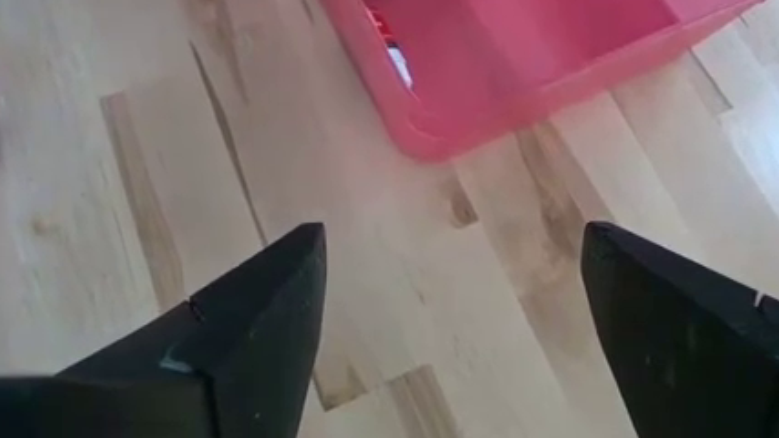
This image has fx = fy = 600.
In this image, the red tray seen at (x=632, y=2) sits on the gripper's right.
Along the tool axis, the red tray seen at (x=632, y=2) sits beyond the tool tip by 22.1 cm.
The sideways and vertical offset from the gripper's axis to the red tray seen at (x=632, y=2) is 10.4 cm to the right and 2.1 cm up.
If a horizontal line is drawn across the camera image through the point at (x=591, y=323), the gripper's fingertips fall above it.
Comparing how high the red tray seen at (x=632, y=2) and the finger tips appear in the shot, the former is higher.
